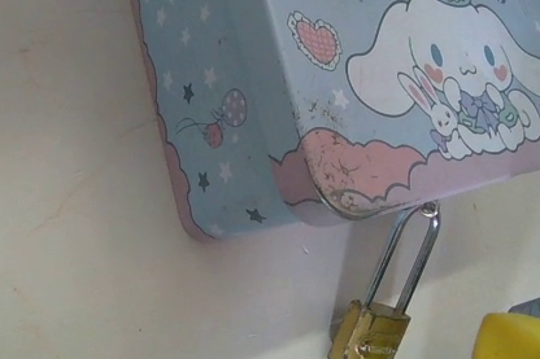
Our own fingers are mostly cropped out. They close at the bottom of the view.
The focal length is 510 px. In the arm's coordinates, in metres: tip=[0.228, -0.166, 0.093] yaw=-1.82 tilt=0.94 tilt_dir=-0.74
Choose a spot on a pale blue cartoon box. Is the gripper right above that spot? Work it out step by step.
Pale blue cartoon box: at (357, 61)
Going straight down, the gripper lands at: (77, 340)
Gap right in the image ≈ 0.052 m
Gap up in the image ≈ 0.076 m
Image right, in the arm's axes = (cos(yaw), sin(yaw)) = (cos(-1.82), sin(-1.82)) = (-0.247, -0.969)
Image up, in the arm's axes = (-sin(yaw), cos(yaw)) = (0.969, -0.247)
Move = gap right · image right + gap up · image up = 0.052 · (-0.247, -0.969) + 0.076 · (0.969, -0.247) = (0.061, -0.069) m
Goal = tip + move = (0.228, -0.166) + (0.061, -0.069) = (0.289, -0.235) m
Distance to move = √(0.061² + (-0.069)²) = 0.092 m
Lined up (within 0.02 m)? 0.092 ≥ 0.02, so no
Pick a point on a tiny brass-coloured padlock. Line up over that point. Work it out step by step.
Tiny brass-coloured padlock: at (371, 331)
Going straight down, the gripper lands at: (77, 340)
Gap right in the image ≈ 0.112 m
Gap up in the image ≈ 0.003 m
Image right, in the arm's axes = (cos(yaw), sin(yaw)) = (cos(-1.82), sin(-1.82)) = (-0.247, -0.969)
Image up, in the arm's axes = (-sin(yaw), cos(yaw)) = (0.969, -0.247)
Move = gap right · image right + gap up · image up = 0.112 · (-0.247, -0.969) + 0.003 · (0.969, -0.247) = (-0.025, -0.109) m
Goal = tip + move = (0.228, -0.166) + (-0.025, -0.109) = (0.203, -0.275) m
Distance to move = √((-0.025)² + (-0.109)²) = 0.112 m
Lined up before the move (within 0.02 m)? 0.112 ≥ 0.02, so no
